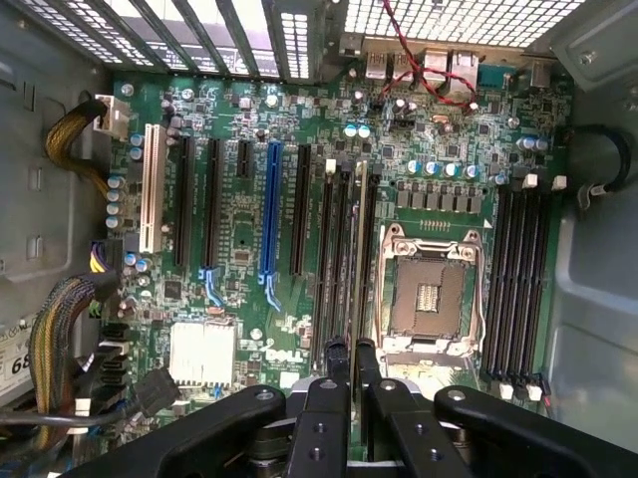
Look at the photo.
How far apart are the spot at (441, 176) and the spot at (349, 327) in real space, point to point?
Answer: About 0.125 m, straight-line.
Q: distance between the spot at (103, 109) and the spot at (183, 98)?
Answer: The distance is about 0.059 m.
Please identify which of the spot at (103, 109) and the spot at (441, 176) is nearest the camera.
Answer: The spot at (103, 109) is closer to the camera.
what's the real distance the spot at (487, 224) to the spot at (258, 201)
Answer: It's about 0.164 m.
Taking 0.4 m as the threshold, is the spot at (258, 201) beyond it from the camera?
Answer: No
